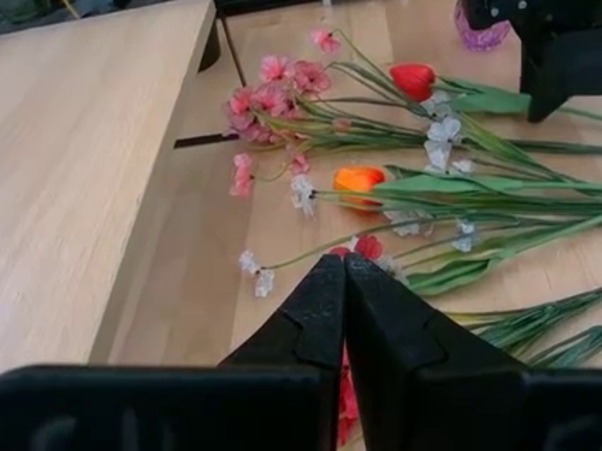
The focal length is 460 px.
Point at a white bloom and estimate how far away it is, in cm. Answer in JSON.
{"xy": [302, 187], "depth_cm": 36.6}
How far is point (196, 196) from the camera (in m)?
0.42
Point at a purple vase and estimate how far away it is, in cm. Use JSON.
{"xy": [482, 40], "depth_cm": 49.0}
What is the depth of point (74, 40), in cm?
35.2
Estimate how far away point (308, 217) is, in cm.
37.9
